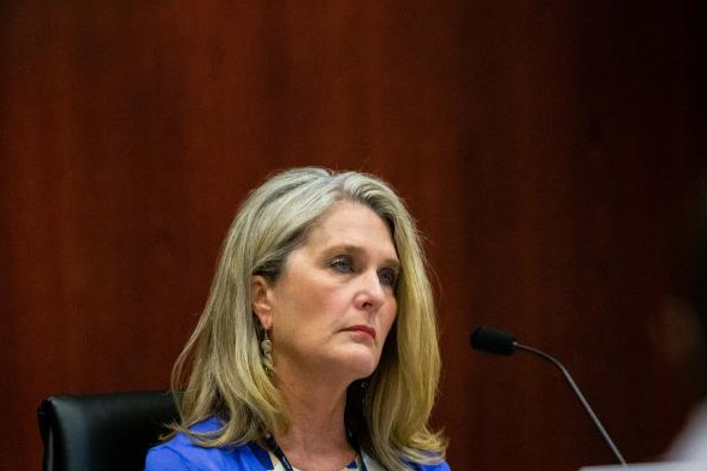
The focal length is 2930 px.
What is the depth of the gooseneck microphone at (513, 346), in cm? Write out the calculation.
Edges: (470, 336), (626, 459)
Physical size parallel to the image plane ≈ 42.0 cm
Size in pixels = √((626 − 470)² + (459 − 336)²) = 199 px
Distance = focal length × physical size / size in pixels = 2930 × 42.0 / 199 = 618.4 cm
